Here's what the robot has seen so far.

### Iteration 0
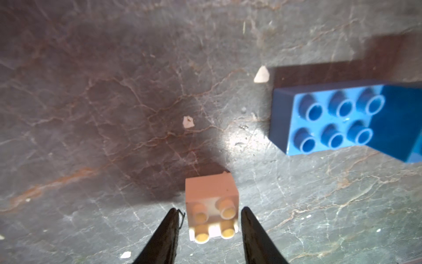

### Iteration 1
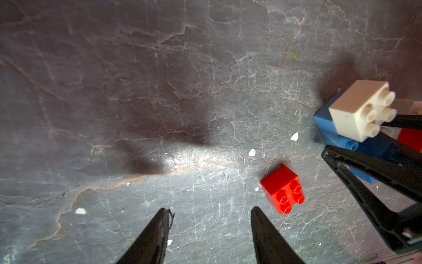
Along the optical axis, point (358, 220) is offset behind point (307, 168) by 8.7 centimetres.
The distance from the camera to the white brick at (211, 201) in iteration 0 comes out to 8.5 centimetres.
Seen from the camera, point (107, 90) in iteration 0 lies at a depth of 7.4 centimetres.
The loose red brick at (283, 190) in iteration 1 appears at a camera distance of 14.0 centimetres.
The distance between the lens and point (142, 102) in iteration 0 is 7.9 centimetres.
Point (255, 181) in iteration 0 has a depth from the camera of 11.0 centimetres.
